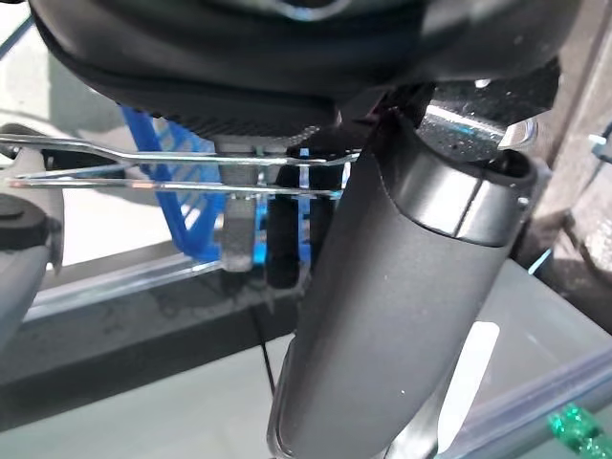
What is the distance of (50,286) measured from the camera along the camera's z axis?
57.3 cm

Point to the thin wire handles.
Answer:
(191, 160)

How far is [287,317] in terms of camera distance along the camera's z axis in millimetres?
714

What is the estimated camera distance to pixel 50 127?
0.477 m

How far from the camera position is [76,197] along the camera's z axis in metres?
0.539

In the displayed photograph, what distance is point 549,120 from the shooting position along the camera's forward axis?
701 millimetres
